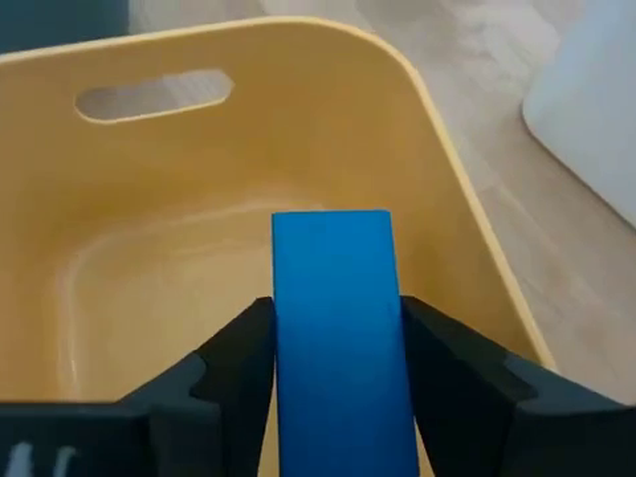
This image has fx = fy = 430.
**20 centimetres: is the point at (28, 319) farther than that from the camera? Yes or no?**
No

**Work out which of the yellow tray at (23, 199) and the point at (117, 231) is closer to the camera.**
The yellow tray at (23, 199)

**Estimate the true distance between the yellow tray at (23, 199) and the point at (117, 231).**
3.8 centimetres

